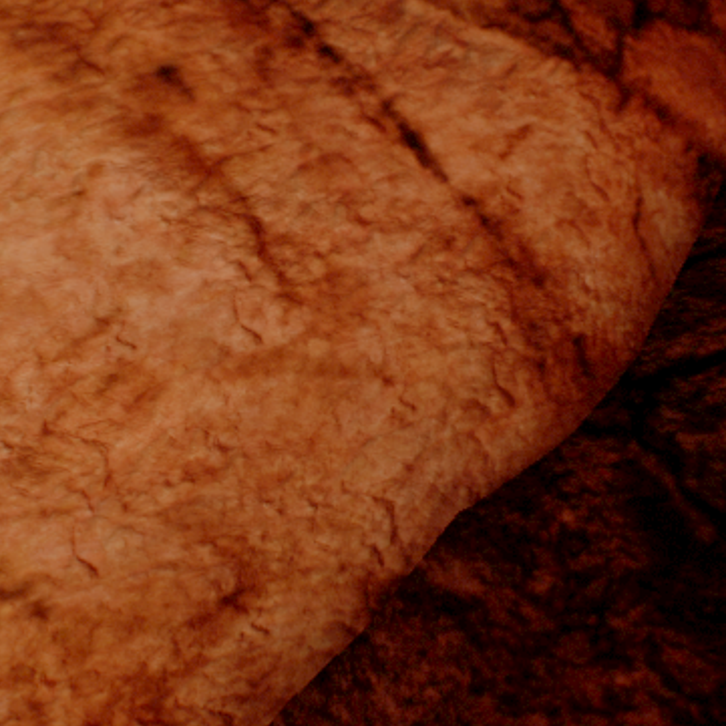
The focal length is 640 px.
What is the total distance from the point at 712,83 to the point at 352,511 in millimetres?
2418

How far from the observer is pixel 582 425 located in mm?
2554

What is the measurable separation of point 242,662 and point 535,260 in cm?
176

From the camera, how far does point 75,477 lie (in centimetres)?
202

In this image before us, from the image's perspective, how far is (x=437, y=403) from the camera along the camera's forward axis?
2.30 meters

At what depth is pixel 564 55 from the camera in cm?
252

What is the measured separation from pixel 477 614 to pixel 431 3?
2182 mm

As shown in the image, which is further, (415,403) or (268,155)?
(415,403)

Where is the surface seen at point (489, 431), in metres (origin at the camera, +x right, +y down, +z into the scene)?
(0.44, 0.24, 2.37)

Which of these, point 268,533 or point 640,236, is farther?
point 640,236

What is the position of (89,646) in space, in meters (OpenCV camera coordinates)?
(-0.90, 0.92, 2.12)

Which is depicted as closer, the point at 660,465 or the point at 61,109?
the point at 61,109

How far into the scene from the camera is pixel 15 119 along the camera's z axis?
1966 millimetres

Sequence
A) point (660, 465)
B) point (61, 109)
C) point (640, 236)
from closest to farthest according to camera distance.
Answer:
point (61, 109)
point (660, 465)
point (640, 236)

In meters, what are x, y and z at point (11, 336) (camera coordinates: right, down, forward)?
(-1.10, -0.08, 1.93)

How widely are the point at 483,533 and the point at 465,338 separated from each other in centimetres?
68

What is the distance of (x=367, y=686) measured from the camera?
2.23 metres

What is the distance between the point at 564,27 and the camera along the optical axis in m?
2.56

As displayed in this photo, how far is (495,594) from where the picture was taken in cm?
217

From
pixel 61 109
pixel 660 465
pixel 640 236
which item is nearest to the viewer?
pixel 61 109

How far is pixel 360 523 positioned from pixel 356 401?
0.43 m

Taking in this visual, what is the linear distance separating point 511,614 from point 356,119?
5.60ft

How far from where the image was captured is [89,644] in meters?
2.11
